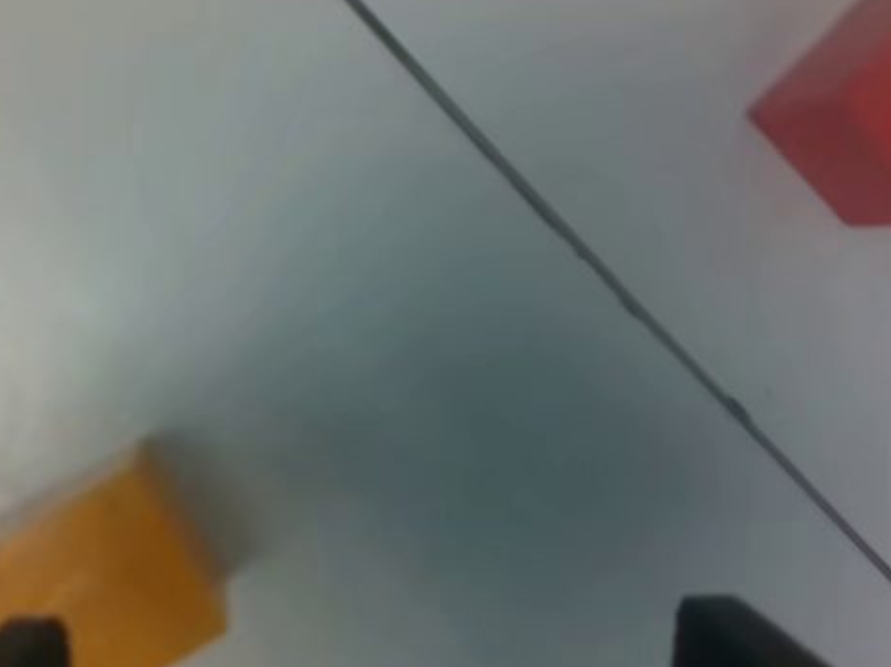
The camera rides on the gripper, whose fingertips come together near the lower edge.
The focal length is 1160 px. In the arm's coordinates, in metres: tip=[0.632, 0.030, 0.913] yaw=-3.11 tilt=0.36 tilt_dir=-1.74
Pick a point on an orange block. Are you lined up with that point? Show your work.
Orange block: pixel (96, 589)
Where the gripper would land: (262, 471)
Offset right in the image ~ -0.035 m
Offset up in the image ~ -0.019 m
Image right, in the arm's axes = (cos(yaw), sin(yaw)) = (cos(-3.11), sin(-3.11)) = (-1.000, -0.032)
Image up, in the arm's axes = (-sin(yaw), cos(yaw)) = (0.032, -1.000)
Move = offset right * image right + offset up * image up = -0.035 * (-1.000, -0.032) + (-0.019) * (0.032, -1.000) = (0.034, 0.020) m
Target = tip + move = (0.632, 0.030) + (0.034, 0.020) = (0.666, 0.050) m
Distance to move = sqrt(0.034**2 + 0.020**2) = 0.039 m
Lined up (within 0.02 m)? 0.039 >= 0.02, so no
